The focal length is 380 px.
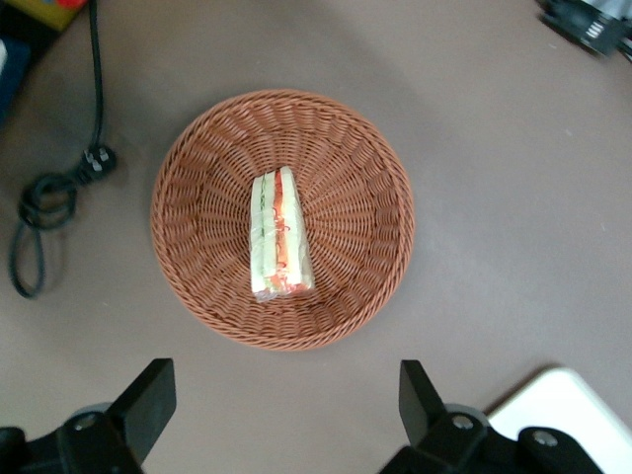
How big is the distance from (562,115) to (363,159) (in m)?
0.247

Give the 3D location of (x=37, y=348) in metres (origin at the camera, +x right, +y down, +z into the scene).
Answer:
(-0.376, 0.141, 0.508)

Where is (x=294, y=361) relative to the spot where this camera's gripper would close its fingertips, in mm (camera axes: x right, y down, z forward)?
(-20, 107, 346)

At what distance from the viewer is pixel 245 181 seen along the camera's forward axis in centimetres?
45.8

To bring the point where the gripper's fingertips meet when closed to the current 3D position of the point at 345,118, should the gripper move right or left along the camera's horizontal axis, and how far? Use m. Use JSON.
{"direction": "right", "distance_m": 0.040}

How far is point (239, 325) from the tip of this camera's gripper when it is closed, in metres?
0.304

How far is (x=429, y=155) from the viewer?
46.3 cm

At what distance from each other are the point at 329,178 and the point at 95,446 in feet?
1.270

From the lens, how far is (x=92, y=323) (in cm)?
50.2

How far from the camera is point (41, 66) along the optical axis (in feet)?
1.469

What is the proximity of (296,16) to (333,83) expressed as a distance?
0.279 ft

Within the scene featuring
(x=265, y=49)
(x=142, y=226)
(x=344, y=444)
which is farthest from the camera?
(x=344, y=444)

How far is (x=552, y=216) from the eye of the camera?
0.475m

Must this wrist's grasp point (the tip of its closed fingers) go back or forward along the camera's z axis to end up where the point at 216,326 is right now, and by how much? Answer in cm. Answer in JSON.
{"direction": "forward", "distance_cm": 28.2}

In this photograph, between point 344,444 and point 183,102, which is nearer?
point 183,102

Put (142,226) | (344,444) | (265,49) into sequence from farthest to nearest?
(344,444)
(142,226)
(265,49)

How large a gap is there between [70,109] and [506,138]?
0.524 m

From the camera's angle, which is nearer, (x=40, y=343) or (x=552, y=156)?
(x=552, y=156)

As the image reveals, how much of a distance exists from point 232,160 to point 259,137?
0.041 metres

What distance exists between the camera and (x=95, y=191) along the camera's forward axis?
1.552ft

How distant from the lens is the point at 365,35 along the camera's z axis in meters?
0.441

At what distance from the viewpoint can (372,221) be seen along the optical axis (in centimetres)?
46.4

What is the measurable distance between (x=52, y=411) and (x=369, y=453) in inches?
17.35

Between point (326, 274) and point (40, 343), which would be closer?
point (326, 274)

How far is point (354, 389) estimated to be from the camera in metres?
0.515

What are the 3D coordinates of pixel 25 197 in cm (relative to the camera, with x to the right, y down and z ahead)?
(-35.1, -5.3, 45.5)

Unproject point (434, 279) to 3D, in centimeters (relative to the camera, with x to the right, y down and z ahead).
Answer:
(14.9, 4.8, 48.9)
